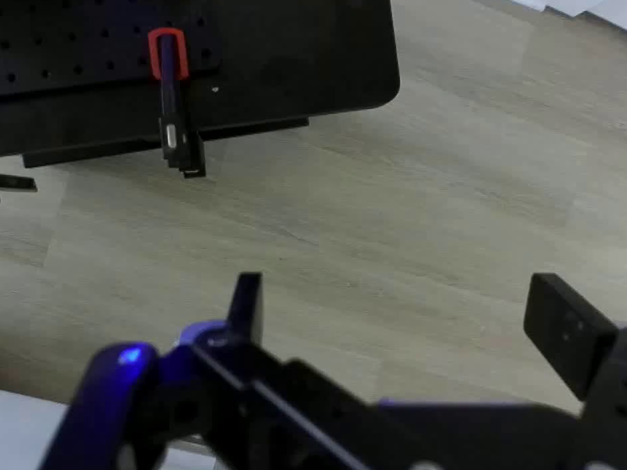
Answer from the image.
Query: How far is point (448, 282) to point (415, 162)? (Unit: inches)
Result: 13 in
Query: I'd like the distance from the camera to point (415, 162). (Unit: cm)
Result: 125 cm
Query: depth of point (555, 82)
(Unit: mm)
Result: 1289 mm
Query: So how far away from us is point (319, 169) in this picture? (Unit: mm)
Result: 1210 mm
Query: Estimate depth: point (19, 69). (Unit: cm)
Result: 52 cm
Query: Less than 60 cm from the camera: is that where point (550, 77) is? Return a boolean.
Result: False
